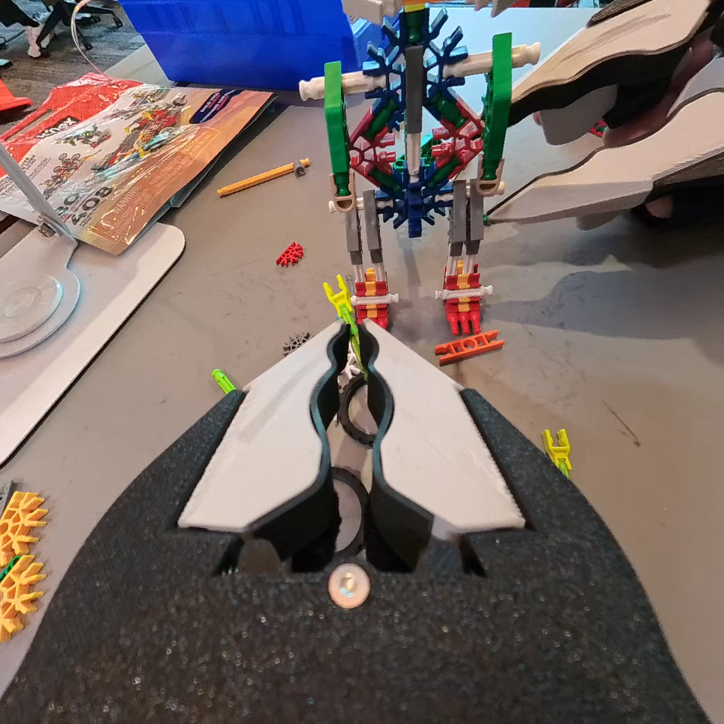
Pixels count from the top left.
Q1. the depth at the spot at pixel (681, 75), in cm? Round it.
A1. 17

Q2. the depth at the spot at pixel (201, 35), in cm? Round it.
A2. 38

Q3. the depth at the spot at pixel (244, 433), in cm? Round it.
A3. 8

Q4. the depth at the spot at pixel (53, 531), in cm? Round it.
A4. 19

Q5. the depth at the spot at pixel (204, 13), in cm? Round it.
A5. 36

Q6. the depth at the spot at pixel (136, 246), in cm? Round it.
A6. 29

